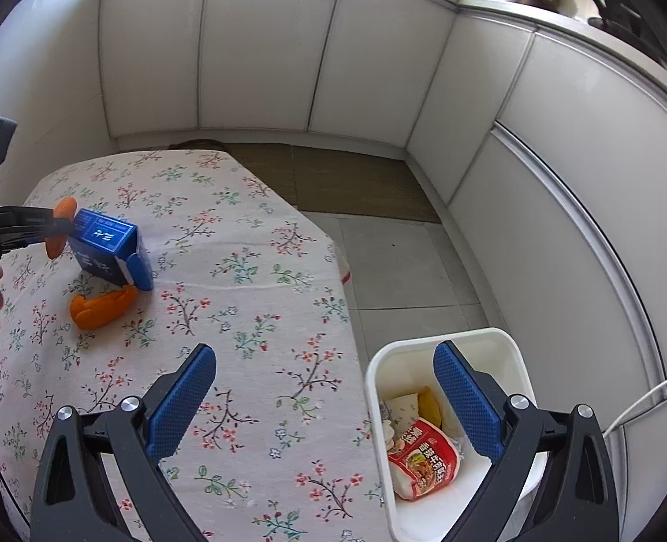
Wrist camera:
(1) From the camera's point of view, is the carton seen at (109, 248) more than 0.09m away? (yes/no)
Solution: yes
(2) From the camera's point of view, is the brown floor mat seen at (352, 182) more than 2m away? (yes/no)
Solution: no
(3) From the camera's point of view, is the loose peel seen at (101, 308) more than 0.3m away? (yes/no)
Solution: no
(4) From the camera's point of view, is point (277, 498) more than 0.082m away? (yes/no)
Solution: yes
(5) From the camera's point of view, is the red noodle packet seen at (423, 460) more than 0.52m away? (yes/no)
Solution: no
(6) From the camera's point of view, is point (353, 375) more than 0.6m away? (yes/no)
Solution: no
